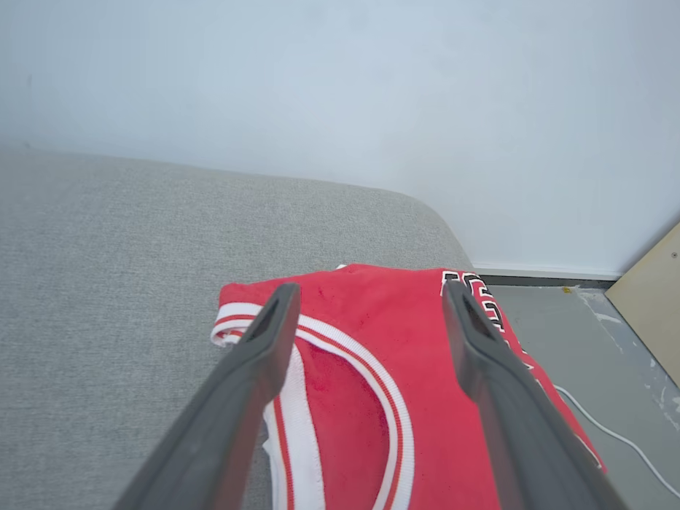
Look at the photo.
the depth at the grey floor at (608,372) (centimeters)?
75.5 centimeters
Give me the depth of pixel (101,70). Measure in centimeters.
47.8 centimeters
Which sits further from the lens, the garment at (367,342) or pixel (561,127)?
pixel (561,127)
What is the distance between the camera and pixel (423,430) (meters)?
0.176 meters
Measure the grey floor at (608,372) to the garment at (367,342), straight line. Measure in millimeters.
865 millimeters
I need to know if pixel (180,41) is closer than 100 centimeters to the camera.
yes
